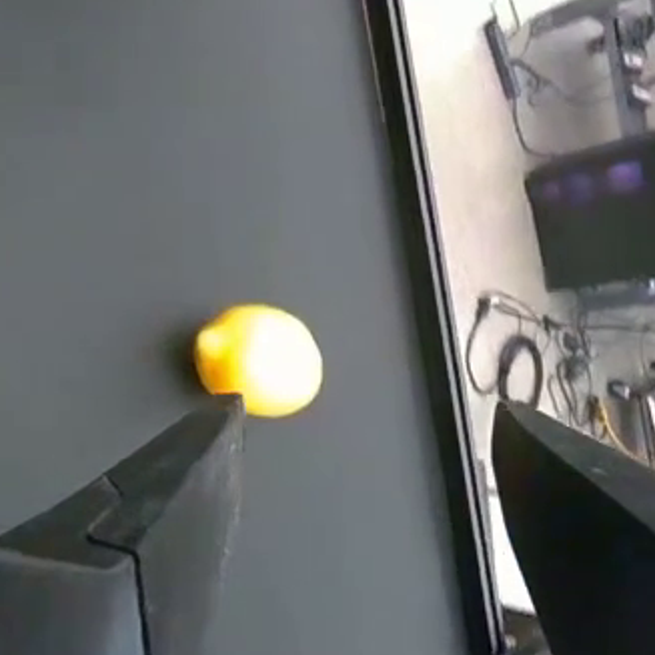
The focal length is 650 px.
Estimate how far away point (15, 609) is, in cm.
3.8
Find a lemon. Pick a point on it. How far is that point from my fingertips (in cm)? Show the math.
Where the fingertips would meet: pixel (379, 420), depth ≈ 10.9 cm
Lemon: pixel (259, 363), depth ≈ 30.1 cm
Forward = object depth - fingertip depth = 30.1 - 10.9 = 19.2 cm
Right of the fingertips ≈ -3.7 cm
Down from the fingertips ≈ 0.6 cm
Total distance = √(forward² + right² + down²) = √(19.2² + (-3.7)² + 0.6²) = 19.6 cm
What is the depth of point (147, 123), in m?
0.325
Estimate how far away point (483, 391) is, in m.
2.042
